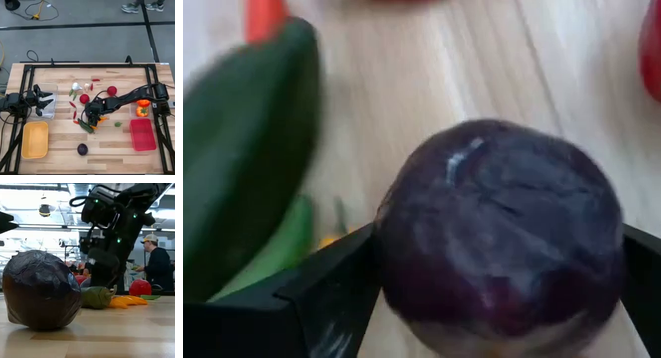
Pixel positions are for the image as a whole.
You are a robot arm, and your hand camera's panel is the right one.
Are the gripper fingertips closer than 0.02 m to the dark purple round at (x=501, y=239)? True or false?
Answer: false
